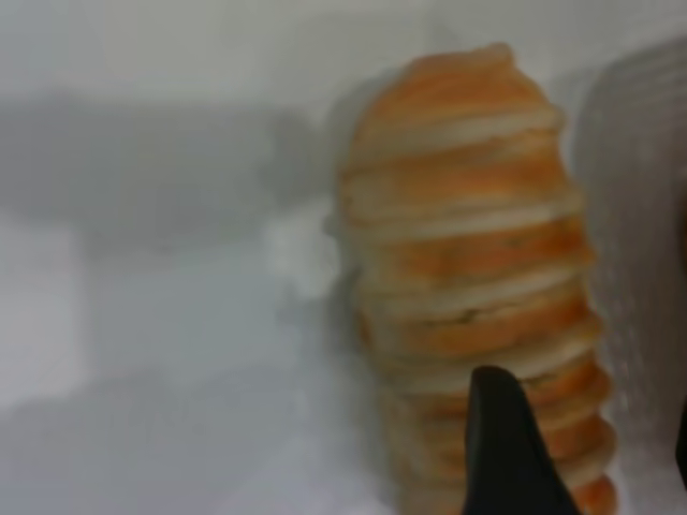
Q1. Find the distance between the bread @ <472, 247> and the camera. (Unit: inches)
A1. 6.5

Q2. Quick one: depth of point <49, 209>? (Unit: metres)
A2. 0.179

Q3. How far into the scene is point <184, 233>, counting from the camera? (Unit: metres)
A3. 0.189

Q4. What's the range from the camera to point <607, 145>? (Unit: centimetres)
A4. 22.8

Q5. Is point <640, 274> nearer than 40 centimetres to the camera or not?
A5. Yes

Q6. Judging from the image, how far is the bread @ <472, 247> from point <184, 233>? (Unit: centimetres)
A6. 8.2

